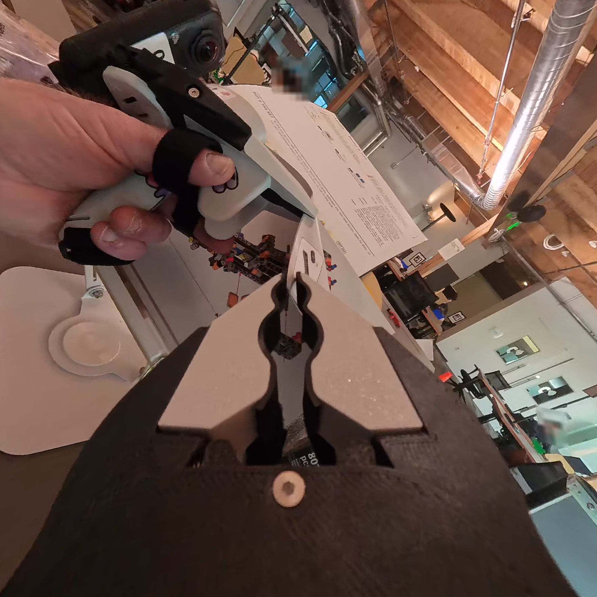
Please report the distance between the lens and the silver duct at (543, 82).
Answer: The silver duct at (543, 82) lies at roughly 2381 mm from the camera.
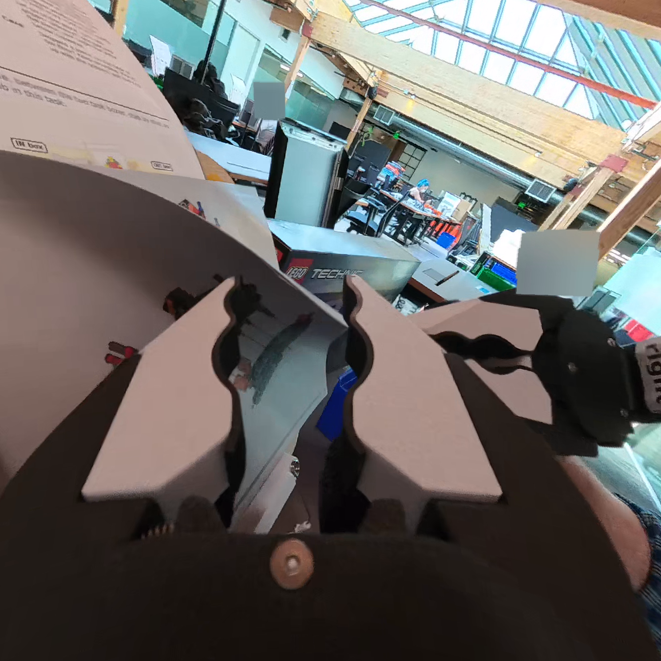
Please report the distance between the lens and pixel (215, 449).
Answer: Pixel (215, 449) lies at roughly 68 mm from the camera.
